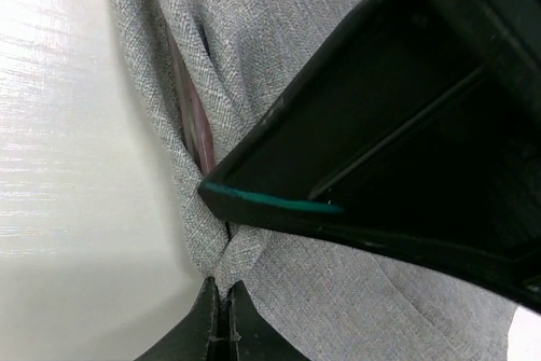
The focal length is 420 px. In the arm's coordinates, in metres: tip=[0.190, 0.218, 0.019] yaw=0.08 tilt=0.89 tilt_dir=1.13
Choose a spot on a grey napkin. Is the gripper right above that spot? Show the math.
Grey napkin: pixel (354, 308)
Where the gripper would land: (213, 284)
Gap right in the picture ≈ 0.073 m
Gap up in the picture ≈ -0.021 m
Picture right, in the arm's axes = (cos(yaw), sin(yaw)) = (cos(0.08), sin(0.08)) = (0.997, 0.080)
Picture up, in the arm's axes = (-sin(yaw), cos(yaw)) = (-0.080, 0.997)
Move = gap right · picture right + gap up · picture up = 0.073 · (0.997, 0.080) + (-0.021) · (-0.080, 0.997) = (0.074, -0.015) m
Target = tip + move = (0.190, 0.218) + (0.074, -0.015) = (0.264, 0.203) m
Length of the move = √(0.074² + (-0.015)²) = 0.076 m
Lined up (within 0.02 m)? 0.076 ≥ 0.02, so no
